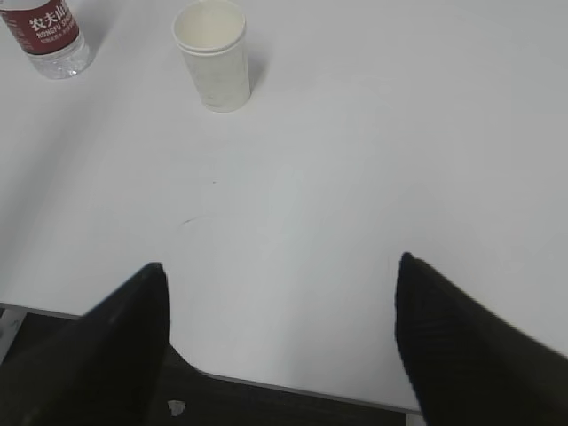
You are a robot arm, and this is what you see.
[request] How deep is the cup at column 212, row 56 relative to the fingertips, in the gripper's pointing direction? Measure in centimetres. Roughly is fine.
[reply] 31
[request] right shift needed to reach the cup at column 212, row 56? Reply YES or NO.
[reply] NO
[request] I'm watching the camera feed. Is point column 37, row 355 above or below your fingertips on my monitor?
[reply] below
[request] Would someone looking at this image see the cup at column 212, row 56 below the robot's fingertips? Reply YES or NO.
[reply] NO
